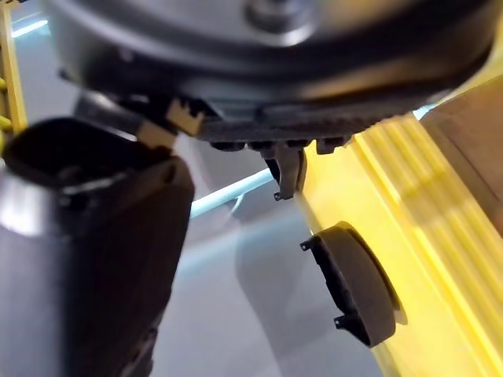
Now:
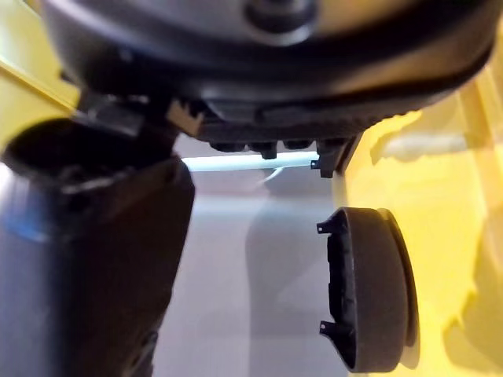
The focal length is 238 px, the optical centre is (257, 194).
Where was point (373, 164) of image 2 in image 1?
[320, 198]
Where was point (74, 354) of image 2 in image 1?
on the gripper
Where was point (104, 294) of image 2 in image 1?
on the gripper
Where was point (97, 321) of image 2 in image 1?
on the gripper
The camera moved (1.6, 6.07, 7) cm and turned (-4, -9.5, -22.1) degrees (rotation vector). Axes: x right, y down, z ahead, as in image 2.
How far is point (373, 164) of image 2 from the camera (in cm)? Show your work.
Match in image 1: (320, 198)
Lens distortion: small
Without the rotation = (320, 198) rotated by (4, 9.5, 22.1) degrees = (360, 214)
Parallax in y = 214 - 164 = 50 px
Pixels from centre = 214 - 194 = 20 px
Depth = (focal length · move down - pixels from centre · move ahead) / parallax = (238 · 6.07 - 20 · 7) / 50 = (1444.66 - 140) / 50 = 1304.66 / 50 = 26.1 cm
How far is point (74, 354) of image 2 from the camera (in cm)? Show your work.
Match in image 1: it moves with the camera, so can't triangulate
Depth by eye ≈ 4.7 cm
